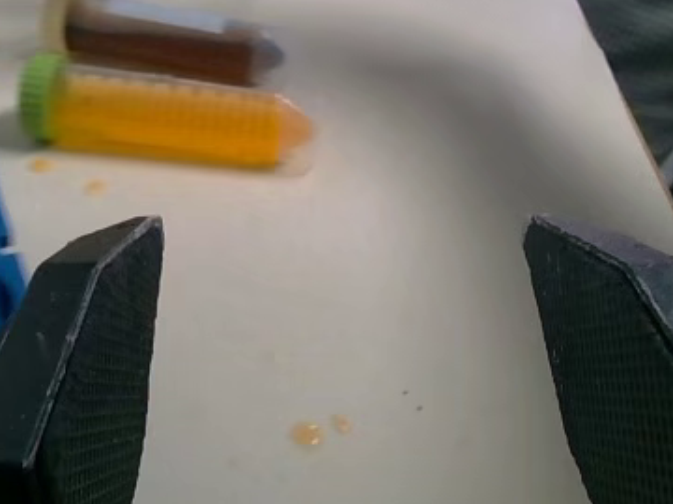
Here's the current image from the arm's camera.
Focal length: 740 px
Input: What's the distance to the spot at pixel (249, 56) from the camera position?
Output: 32.6 centimeters.
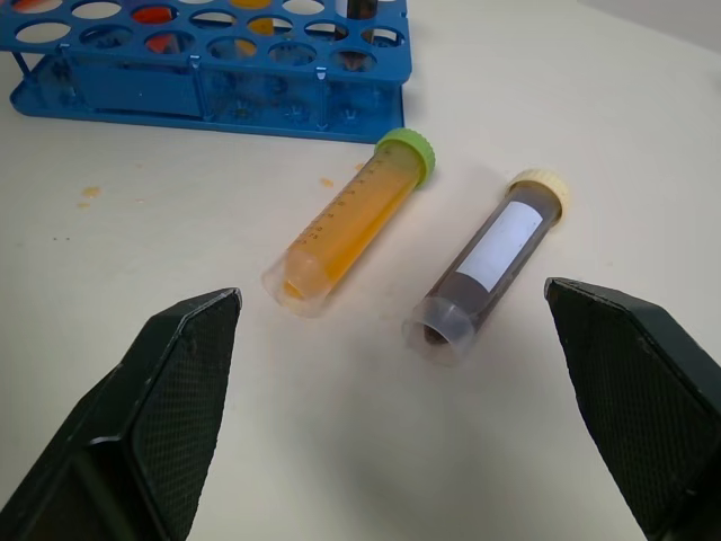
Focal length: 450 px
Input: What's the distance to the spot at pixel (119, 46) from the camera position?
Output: 24.8 centimeters.
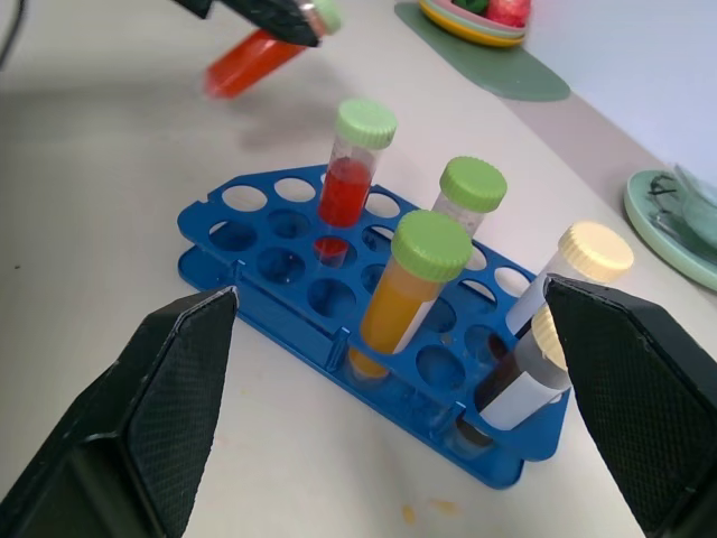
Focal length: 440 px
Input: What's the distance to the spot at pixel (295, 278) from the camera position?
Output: 25.7 centimeters.
